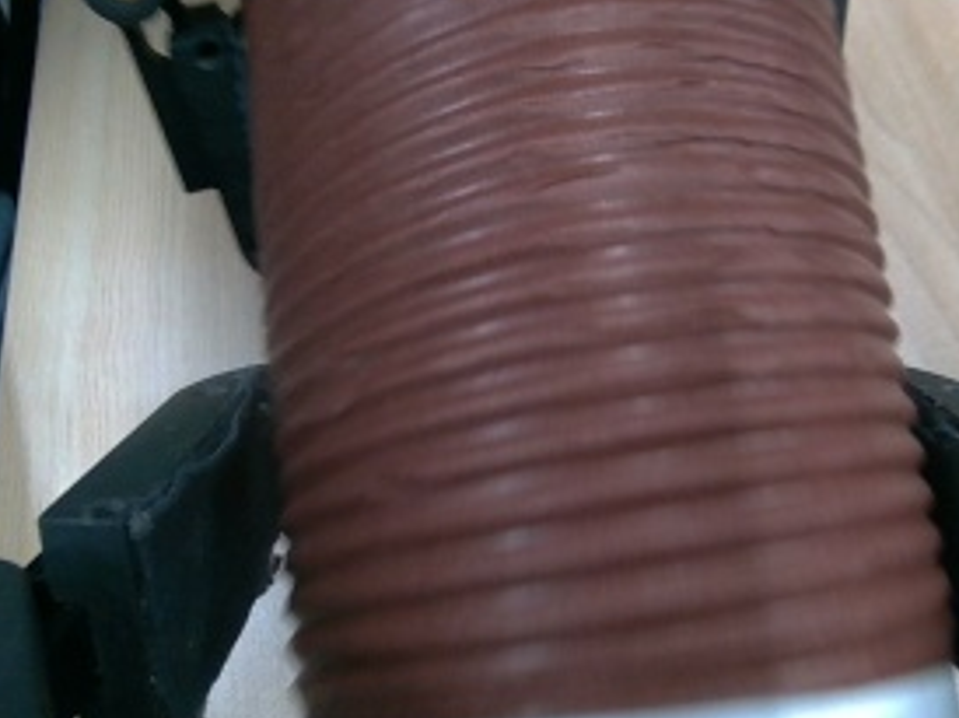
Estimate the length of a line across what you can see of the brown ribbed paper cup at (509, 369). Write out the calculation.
Real size ≈ 5.7 cm
Edge pixels: (277, 390), (894, 337)
Size in the image = √((894 - 277)² + (390 - 337)²) = 619 px
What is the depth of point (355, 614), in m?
0.062
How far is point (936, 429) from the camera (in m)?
0.077
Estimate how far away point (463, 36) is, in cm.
6.0
